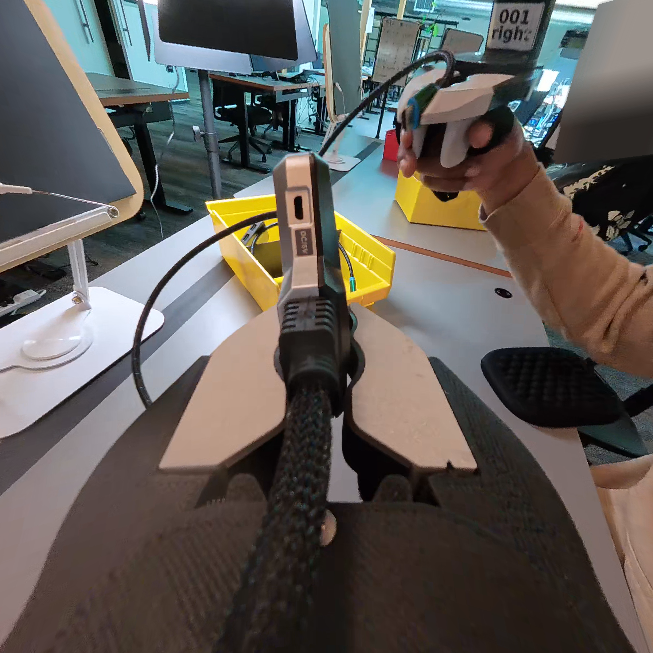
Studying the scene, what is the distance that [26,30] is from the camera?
0.274m

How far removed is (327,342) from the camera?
0.259 ft

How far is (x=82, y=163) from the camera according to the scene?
31.6 centimetres

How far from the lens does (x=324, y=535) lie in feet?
0.169

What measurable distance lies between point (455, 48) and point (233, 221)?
2285mm

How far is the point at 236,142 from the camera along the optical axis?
357.3cm

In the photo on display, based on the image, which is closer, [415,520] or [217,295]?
[415,520]

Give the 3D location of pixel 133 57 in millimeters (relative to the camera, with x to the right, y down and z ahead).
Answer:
(-2724, -3793, 4071)

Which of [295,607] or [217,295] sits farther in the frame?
[217,295]

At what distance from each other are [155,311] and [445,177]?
1.410 feet

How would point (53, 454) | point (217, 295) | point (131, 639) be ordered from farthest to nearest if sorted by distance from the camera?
1. point (217, 295)
2. point (53, 454)
3. point (131, 639)

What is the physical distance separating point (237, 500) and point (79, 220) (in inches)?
14.79

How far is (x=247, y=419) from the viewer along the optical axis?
73mm

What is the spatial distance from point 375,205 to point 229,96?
124.62 inches

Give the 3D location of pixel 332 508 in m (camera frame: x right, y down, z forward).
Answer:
(0.001, 0.033, 0.053)

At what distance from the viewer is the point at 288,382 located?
76mm

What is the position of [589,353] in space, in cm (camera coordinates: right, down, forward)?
(35.2, 3.6, 40.1)

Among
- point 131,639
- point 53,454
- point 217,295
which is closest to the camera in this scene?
point 131,639

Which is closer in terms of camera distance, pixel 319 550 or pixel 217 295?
pixel 319 550

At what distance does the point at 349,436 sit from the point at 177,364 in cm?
37.6

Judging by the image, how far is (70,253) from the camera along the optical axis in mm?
368

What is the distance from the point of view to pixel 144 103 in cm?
162.6
